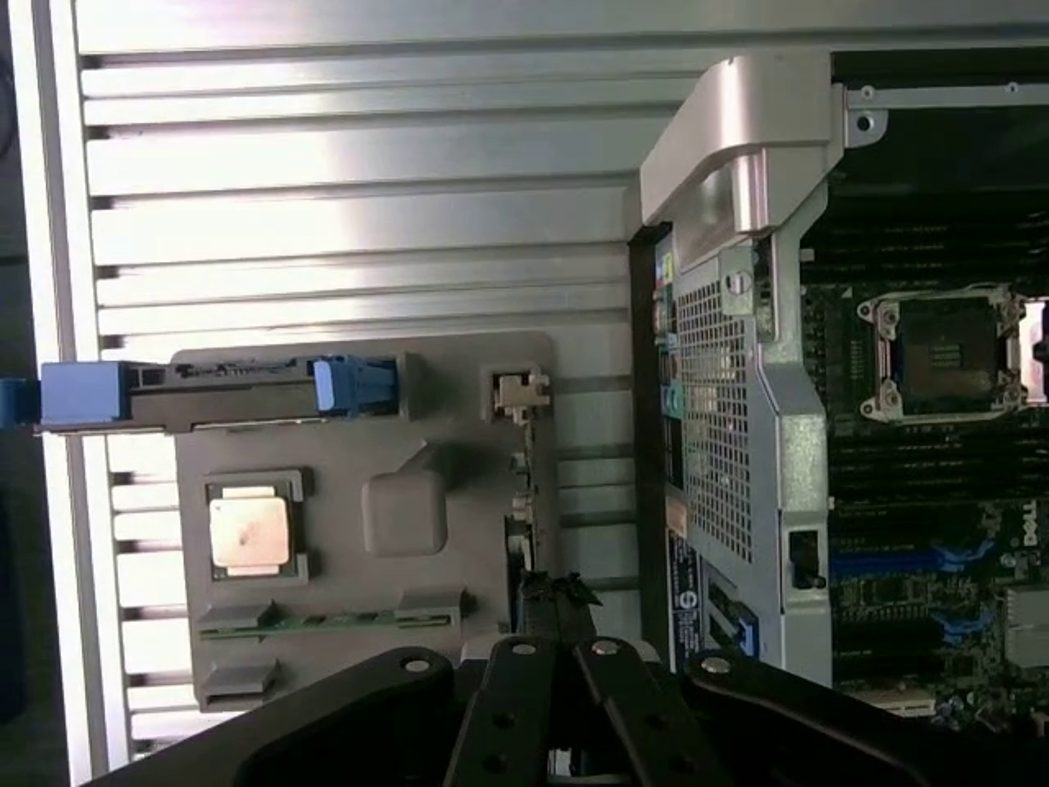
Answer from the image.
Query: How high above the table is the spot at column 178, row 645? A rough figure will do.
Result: Around 0 cm
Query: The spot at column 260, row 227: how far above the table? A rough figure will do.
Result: Around 0 cm
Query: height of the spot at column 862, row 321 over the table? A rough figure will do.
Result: Around 2 cm
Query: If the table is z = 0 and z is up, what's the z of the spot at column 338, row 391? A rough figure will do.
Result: Around 16 cm
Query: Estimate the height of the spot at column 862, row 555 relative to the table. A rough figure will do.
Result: Around 2 cm
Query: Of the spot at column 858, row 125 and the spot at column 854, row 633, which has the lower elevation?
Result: The spot at column 854, row 633
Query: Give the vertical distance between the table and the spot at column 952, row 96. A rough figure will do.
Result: Around 17 cm
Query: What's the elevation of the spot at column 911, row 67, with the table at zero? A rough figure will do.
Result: Around 17 cm
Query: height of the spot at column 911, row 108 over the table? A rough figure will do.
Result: Around 16 cm
